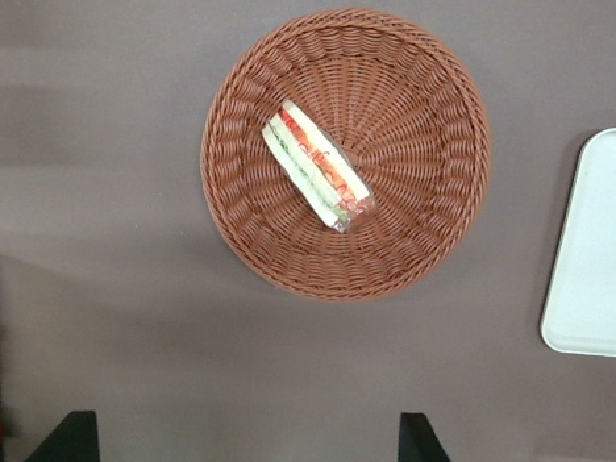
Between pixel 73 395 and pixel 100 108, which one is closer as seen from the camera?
pixel 100 108

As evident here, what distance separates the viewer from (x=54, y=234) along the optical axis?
591mm

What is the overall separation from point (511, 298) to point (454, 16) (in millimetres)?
326

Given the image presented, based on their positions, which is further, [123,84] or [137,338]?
[137,338]

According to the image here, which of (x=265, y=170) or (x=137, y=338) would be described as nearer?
(x=265, y=170)

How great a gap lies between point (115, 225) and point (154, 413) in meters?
0.25

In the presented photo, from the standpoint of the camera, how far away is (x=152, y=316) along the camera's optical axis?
614 millimetres

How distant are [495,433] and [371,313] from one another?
23.4cm

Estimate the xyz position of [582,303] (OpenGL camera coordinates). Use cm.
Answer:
(32.9, -8.7, -61.8)

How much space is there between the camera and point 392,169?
1.867 feet

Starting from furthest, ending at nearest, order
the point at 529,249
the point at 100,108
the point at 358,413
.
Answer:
the point at 358,413 → the point at 529,249 → the point at 100,108

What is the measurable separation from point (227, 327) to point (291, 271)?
0.12 m

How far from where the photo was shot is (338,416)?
2.115 feet

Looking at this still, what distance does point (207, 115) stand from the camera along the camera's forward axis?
0.57 metres

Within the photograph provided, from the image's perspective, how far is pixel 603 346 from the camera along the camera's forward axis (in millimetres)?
627

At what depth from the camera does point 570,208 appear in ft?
1.94

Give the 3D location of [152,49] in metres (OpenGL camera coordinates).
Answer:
(-0.169, 0.195, -0.553)

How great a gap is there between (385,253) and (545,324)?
0.725 feet

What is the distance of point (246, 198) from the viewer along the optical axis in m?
0.57

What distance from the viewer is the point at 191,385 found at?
2.076ft

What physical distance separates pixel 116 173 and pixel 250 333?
246mm

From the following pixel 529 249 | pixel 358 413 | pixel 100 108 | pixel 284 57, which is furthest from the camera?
pixel 358 413

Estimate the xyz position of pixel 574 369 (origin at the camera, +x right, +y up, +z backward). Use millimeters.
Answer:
(332, -173, -638)
